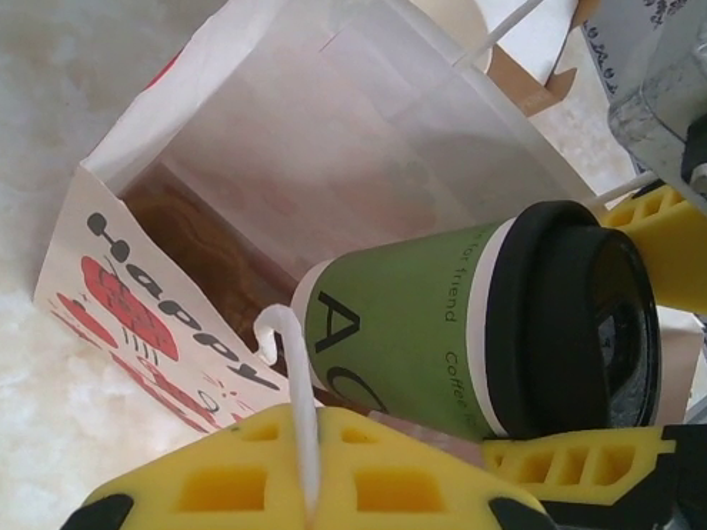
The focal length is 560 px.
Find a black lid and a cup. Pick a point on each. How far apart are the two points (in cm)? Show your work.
Black lid: at (570, 350), depth ≈ 14.9 cm
Cup: at (513, 329), depth ≈ 15.4 cm
Gap across the image ≈ 1.5 cm
Depth gap = 15.4 - 14.9 = 0.5 cm
Straight-line distance = √(gap across the image² + depth gap²) = √(1.5² + 0.5²) = 1.6 cm
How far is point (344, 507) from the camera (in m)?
0.06
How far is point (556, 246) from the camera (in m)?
0.17
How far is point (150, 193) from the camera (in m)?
0.35
